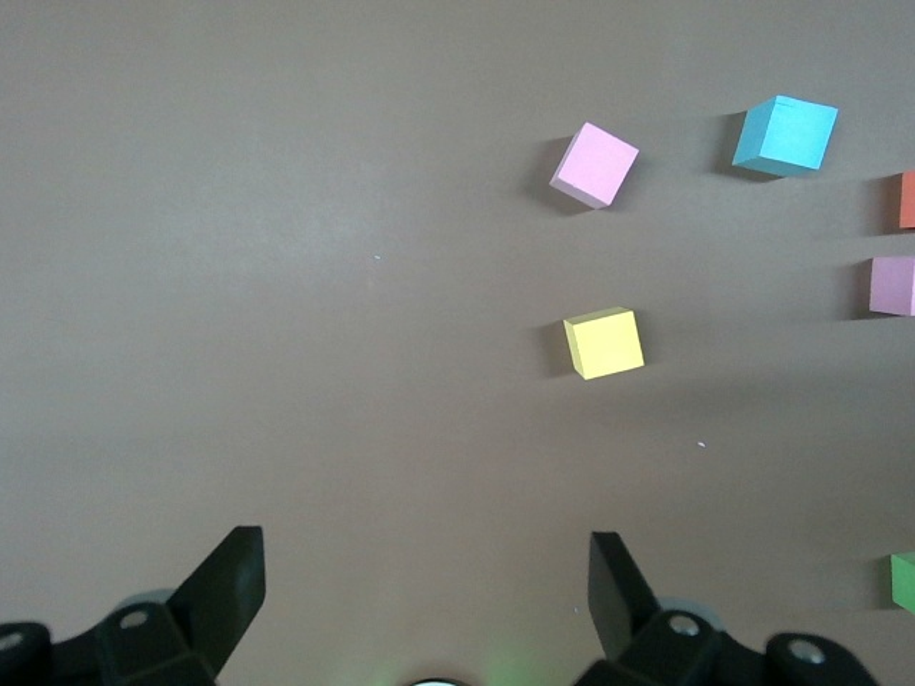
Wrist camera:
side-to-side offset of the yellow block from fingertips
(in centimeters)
Right by 15.7cm

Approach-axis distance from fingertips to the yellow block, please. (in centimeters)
About 41.7cm

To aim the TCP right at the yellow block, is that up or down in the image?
Up

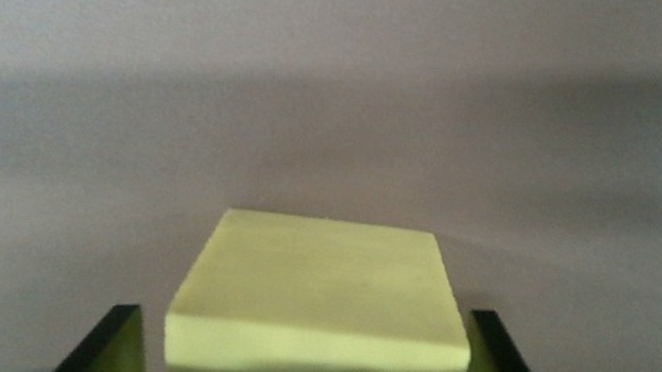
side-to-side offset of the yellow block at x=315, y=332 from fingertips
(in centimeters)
Right by 0.5cm

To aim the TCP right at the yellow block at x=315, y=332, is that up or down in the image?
Up

